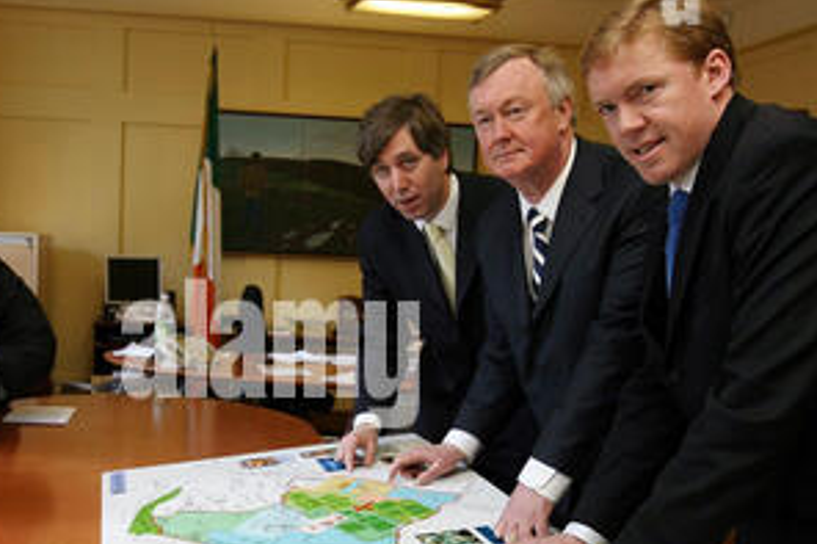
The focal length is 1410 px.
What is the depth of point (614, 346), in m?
2.561
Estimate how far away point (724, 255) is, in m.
2.138
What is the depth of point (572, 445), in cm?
252.8
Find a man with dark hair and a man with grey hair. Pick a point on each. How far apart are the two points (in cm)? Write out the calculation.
Man with dark hair: at (420, 277), depth ≈ 335.5 cm
Man with grey hair: at (547, 294), depth ≈ 273.8 cm
Difference across the image ≈ 19.7 cm
Depth difference = 335.5 - 273.8 = 61.7 cm
Distance = √(difference across the image² + depth difference²) = √(19.7² + 61.7²) = 64.8 cm
